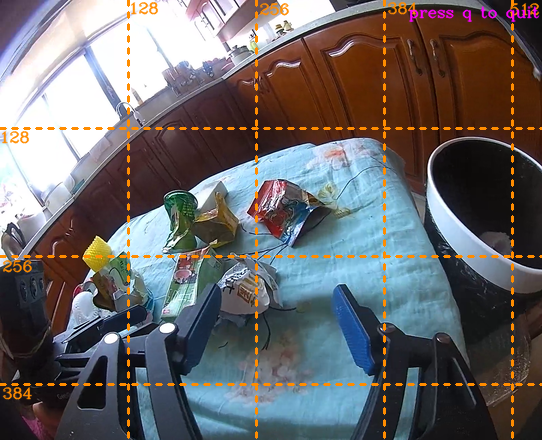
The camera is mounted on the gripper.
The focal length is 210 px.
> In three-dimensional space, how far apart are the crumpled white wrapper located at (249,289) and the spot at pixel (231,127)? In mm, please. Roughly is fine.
1428
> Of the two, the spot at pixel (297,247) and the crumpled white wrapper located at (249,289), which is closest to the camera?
crumpled white wrapper located at (249,289)
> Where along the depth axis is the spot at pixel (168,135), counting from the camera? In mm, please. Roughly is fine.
1117
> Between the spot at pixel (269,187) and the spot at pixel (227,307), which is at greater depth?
spot at pixel (269,187)
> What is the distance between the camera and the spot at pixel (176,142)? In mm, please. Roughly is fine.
1166
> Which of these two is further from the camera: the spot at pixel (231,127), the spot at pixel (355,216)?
spot at pixel (231,127)
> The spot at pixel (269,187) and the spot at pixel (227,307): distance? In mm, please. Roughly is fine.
143
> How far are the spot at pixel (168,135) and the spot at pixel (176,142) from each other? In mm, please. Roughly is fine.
75
